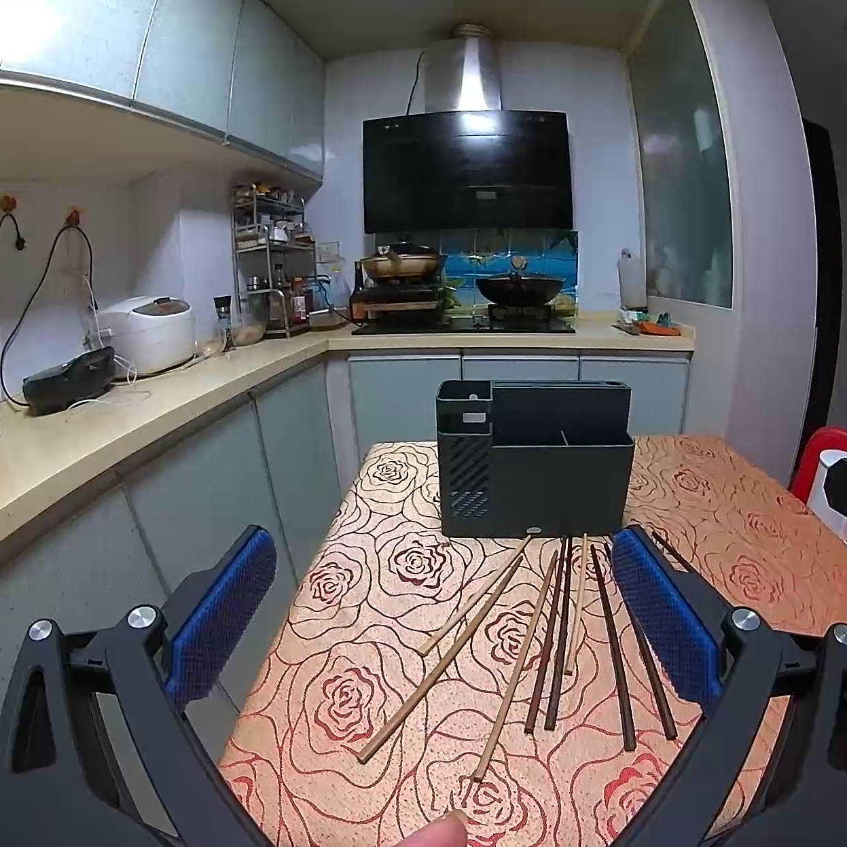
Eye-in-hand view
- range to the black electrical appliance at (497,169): 1.465 m
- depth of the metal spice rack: 1.294 m
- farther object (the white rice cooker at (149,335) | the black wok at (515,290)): the black wok
